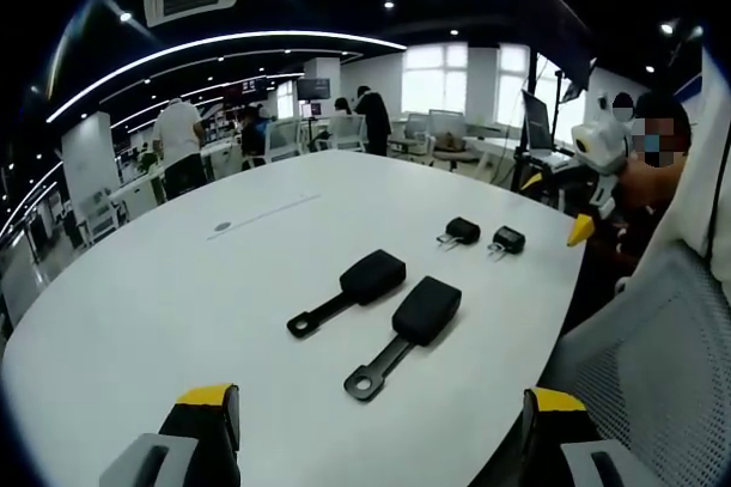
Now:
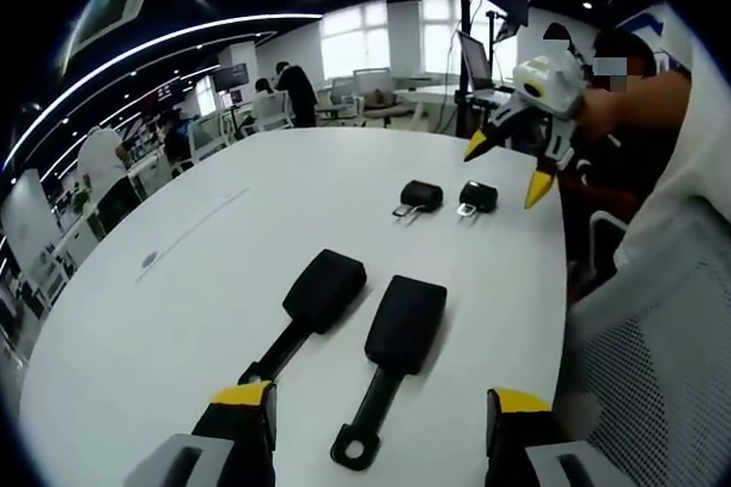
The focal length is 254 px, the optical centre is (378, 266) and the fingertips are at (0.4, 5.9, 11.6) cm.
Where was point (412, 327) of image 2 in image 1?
[430, 309]
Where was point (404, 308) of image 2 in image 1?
[428, 299]
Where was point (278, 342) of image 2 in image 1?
[327, 304]
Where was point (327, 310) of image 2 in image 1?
[370, 290]
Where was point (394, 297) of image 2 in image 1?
[422, 290]
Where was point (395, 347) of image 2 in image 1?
[413, 324]
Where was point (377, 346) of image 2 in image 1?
[400, 320]
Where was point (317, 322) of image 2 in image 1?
[361, 297]
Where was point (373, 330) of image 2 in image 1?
[401, 309]
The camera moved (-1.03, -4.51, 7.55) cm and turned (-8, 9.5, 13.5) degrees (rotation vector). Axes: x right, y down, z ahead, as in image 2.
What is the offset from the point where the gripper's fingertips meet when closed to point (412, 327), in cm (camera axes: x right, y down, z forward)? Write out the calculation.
Same point in image 1: (430, 309)
Lens distortion: small
Corrected for the turn = (430, 309) rotated by (8, -9.5, -13.5) degrees = (391, 265)
Shift in y = 265 - 327 = -62 px
Pixels from centre = 265 - 266 = -1 px
Depth = (focal length * move down - pixels from centre * move ahead) / shift = (254 * (-4.51) - (-1) * 7.55) / (-62) = (-1145.54 - (-7.55)) / (-62) = -1137.99 / (-62) = 18.4 cm
Right of the camera = (x - centre x) * depth / focal length = (412 - 378) * 18.4 / 254 = 2.5 cm
Down from the camera = (y - centre y) * depth / focal length = (327 - 266) * 18.4 / 254 = 4.4 cm
Offset = (right, down, depth) - fingertips = (2.5, 4.4, 18.4) - (0.4, 5.9, 11.6) = (2.1, -1.5, 6.8) cm
Between the fingers? no
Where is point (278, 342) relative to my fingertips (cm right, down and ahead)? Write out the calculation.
Same point in image 1: (327, 304)
Lens distortion: too large to triangulate
Estimated depth ≈ 20.1 cm
Right of the camera ≈ -8.7 cm
Down from the camera ≈ 6.6 cm
Offset = (right, down, depth) - fingertips = (-8.7, 6.6, 20.1) - (0.4, 5.9, 11.6) = (-9.1, 0.7, 8.5) cm
Between the fingers? no
